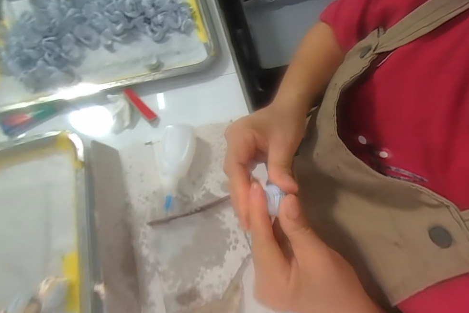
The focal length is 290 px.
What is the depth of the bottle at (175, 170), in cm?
35.0
